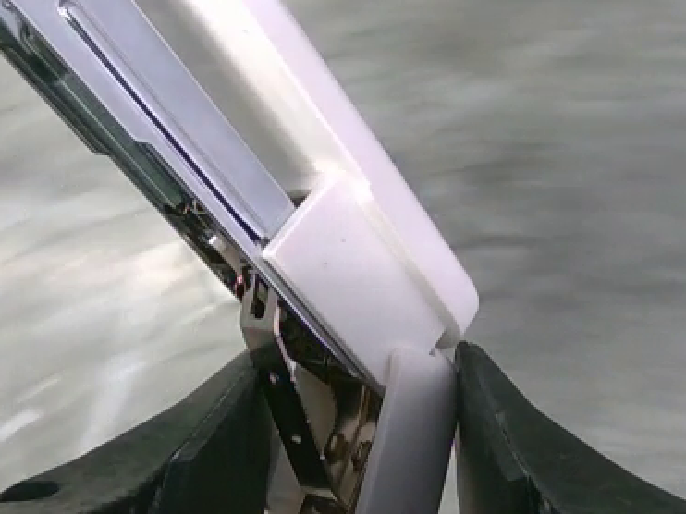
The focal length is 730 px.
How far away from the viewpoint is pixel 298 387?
0.403 ft

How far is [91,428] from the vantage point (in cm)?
24.4

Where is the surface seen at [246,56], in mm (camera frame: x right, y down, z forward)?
(-14, -29, 107)

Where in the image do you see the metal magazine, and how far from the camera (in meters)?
(137, 73), 0.100 meters

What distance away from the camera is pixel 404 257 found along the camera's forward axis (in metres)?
0.13

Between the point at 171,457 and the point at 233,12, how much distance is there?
0.199ft

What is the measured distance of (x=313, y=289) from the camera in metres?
0.12

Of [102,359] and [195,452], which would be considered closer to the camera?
[195,452]

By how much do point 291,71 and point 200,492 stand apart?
6.0 centimetres

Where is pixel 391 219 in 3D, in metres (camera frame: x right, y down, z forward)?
(0.008, -0.006, 0.122)

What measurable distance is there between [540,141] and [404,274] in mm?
108

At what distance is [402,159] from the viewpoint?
219 mm

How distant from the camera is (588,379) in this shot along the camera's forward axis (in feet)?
0.77

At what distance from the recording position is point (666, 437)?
0.24m

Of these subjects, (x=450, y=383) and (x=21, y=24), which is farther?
(x=450, y=383)

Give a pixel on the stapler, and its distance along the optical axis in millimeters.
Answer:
(341,246), 119 millimeters

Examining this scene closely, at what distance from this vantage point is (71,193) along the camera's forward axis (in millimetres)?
225

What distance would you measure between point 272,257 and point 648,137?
5.89 inches

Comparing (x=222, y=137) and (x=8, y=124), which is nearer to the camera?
(x=222, y=137)
